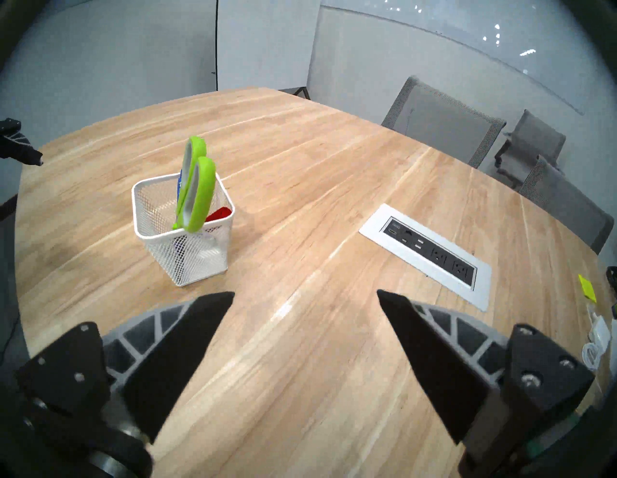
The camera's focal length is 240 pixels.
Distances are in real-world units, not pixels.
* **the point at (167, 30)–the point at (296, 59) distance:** 1330 mm.
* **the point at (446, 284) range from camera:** 361 mm.
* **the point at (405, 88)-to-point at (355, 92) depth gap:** 1534 mm.
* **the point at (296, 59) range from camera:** 2305 mm.
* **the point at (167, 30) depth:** 1410 mm.
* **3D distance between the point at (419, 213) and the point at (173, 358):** 513 mm.
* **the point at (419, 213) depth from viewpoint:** 488 mm.
